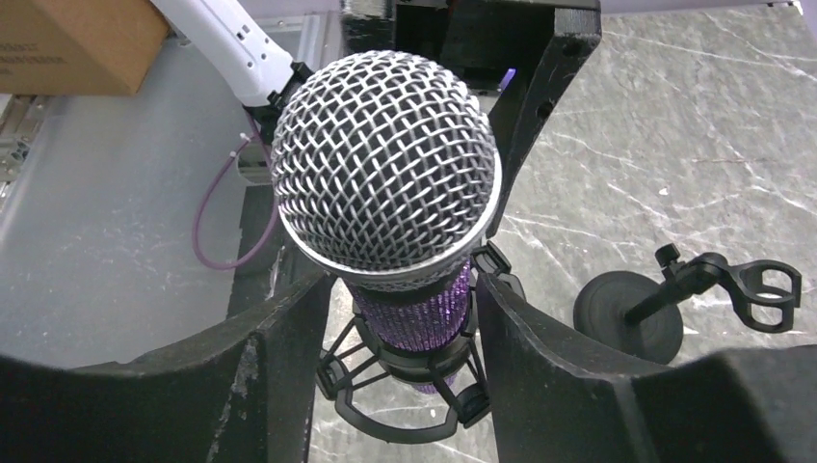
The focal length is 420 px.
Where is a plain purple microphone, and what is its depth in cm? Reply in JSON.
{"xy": [386, 174], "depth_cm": 8.4}
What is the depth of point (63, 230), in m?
0.590
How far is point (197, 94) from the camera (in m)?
0.673
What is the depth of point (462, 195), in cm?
9.0
